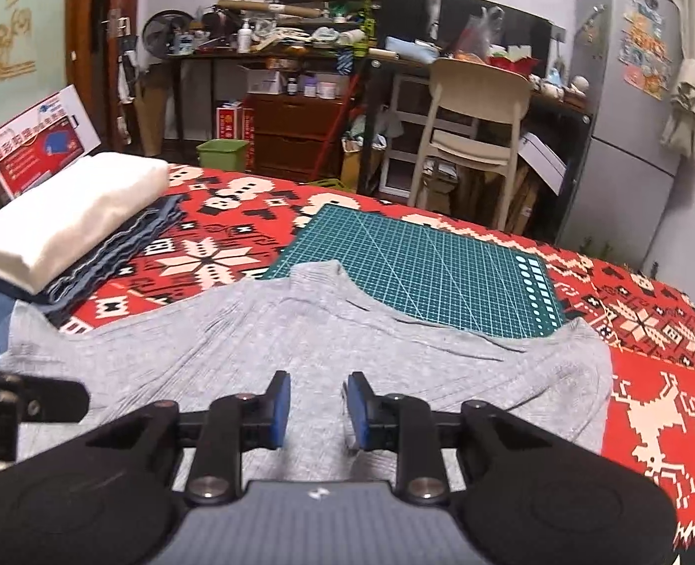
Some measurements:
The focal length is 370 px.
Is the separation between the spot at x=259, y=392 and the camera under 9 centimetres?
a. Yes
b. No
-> b.
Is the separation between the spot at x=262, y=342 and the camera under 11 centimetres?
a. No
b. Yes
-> a.
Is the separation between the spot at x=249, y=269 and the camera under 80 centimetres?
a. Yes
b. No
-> a.
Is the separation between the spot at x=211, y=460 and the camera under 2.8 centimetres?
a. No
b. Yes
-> a.
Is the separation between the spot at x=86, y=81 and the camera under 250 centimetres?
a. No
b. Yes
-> b.
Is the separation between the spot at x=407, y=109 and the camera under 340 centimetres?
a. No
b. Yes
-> b.
